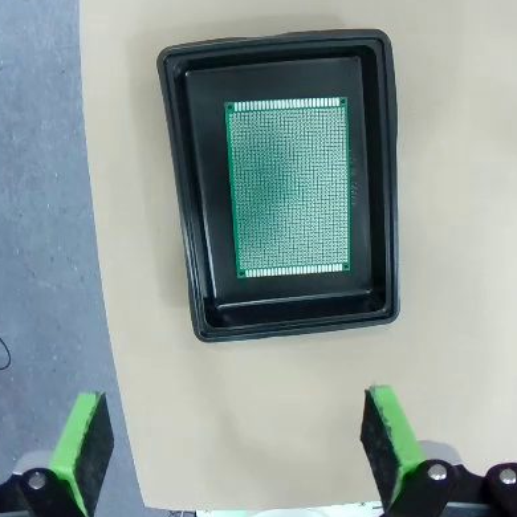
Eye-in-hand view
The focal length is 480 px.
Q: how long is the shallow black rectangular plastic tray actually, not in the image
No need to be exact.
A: It's about 7 in long.
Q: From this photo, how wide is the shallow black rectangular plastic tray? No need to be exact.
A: The shallow black rectangular plastic tray: about 5 in.
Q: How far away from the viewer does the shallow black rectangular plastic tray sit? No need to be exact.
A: Roughly 11 in from the viewpoint.
